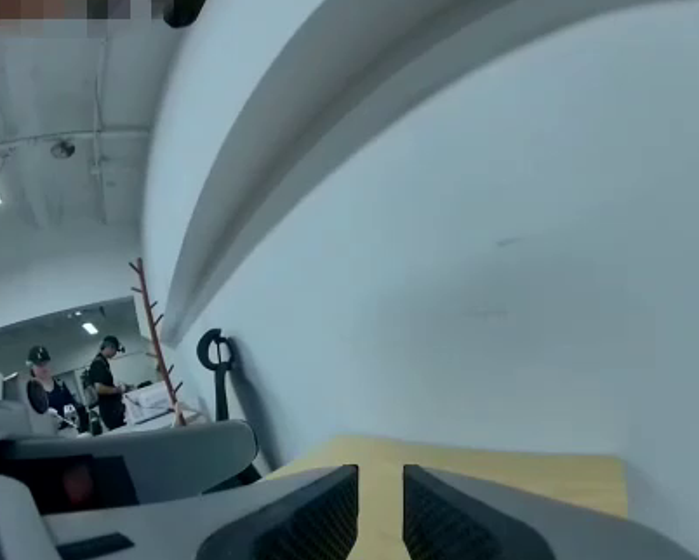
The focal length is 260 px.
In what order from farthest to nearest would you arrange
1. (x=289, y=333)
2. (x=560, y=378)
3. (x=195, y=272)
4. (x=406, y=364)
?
(x=195, y=272) → (x=289, y=333) → (x=406, y=364) → (x=560, y=378)

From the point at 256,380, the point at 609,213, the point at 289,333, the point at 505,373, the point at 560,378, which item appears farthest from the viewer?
the point at 256,380

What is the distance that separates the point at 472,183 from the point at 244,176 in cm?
60.9

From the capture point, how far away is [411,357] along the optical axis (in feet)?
1.469

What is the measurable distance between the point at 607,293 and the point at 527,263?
0.109 meters

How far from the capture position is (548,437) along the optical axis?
27.0cm

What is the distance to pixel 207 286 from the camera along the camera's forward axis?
1.296 metres

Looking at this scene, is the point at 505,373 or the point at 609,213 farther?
the point at 505,373

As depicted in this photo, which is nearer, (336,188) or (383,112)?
(383,112)

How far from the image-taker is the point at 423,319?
42.7 cm

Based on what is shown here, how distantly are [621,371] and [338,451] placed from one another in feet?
1.789

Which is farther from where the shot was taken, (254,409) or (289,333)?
(254,409)

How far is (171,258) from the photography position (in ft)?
3.756

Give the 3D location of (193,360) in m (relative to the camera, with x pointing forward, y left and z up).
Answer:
(1.921, 1.276, -0.601)

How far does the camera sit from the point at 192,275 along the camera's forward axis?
128.2 centimetres

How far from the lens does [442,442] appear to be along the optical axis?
0.402 metres

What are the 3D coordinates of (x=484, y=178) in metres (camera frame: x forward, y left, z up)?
(0.344, -0.185, 0.151)

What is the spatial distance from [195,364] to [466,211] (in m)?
2.204

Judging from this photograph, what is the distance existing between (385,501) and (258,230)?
2.579ft

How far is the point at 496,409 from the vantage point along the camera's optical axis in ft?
1.091

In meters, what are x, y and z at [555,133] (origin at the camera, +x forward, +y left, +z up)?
(0.269, -0.254, 0.204)

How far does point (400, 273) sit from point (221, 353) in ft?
3.266

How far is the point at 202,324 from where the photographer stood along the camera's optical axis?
1499 mm
